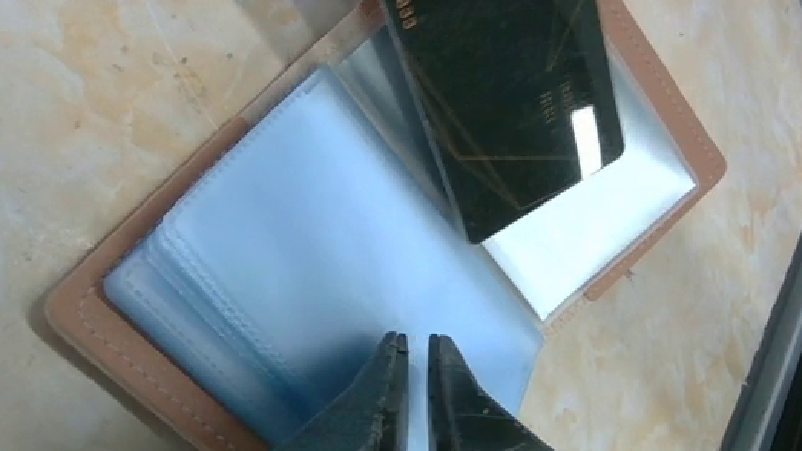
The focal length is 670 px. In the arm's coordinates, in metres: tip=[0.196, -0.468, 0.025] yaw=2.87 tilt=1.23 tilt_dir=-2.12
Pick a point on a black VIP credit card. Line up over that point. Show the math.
Black VIP credit card: pixel (493, 13)
Going straight down, the gripper lands at: (381, 357)
Gap right in the picture ≈ 0.001 m
Gap up in the picture ≈ 0.074 m
Picture right, in the arm's axes = (cos(yaw), sin(yaw)) = (cos(2.87), sin(2.87)) = (-0.963, 0.268)
Picture up, in the arm's axes = (-sin(yaw), cos(yaw)) = (-0.268, -0.963)
Move = gap right · picture right + gap up · picture up = 0.001 · (-0.963, 0.268) + 0.074 · (-0.268, -0.963) = (-0.021, -0.071) m
Target = tip + move = (0.196, -0.468) + (-0.021, -0.071) = (0.175, -0.539) m
Length of the move = √((-0.021)² + (-0.071)²) = 0.074 m
Already lined up (within 0.02 m)? 0.074 ≥ 0.02, so no
